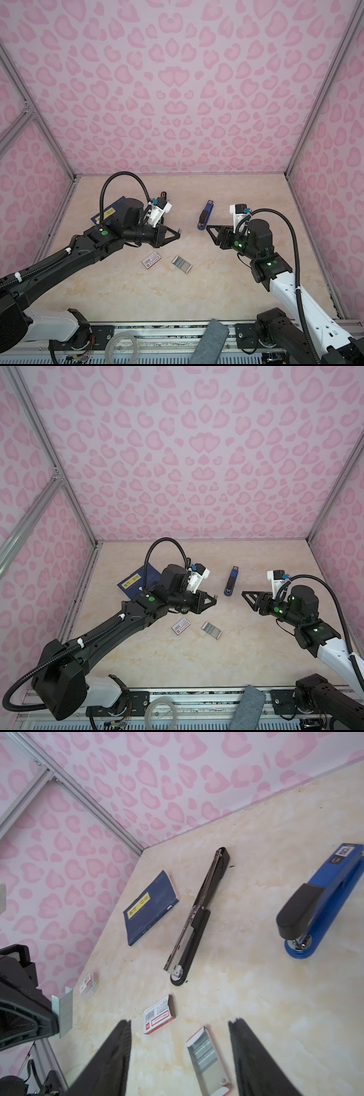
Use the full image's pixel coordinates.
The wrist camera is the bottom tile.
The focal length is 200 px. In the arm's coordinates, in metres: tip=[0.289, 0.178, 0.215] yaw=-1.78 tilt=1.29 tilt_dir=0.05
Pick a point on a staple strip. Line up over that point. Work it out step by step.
Staple strip: pixel (62, 1012)
Where the gripper would land: (307, 1070)
Error right in the picture: about -0.106 m
Error up in the picture: about 0.026 m
Picture right, in the arm's axes = (cos(yaw), sin(yaw)) = (cos(-1.78), sin(-1.78)) = (-0.208, -0.978)
Picture up, in the arm's axes = (-sin(yaw), cos(yaw)) = (0.978, -0.208)
Move = error right * picture right + error up * picture up = -0.106 * (-0.208, -0.978) + 0.026 * (0.978, -0.208) = (0.047, 0.098) m
Target = tip + move = (0.289, 0.178) + (0.047, 0.098) = (0.336, 0.276) m
Length of the move = sqrt(0.047^2 + 0.098^2) = 0.109 m
Already lined up (within 0.02 m)? 0.109 >= 0.02, so no
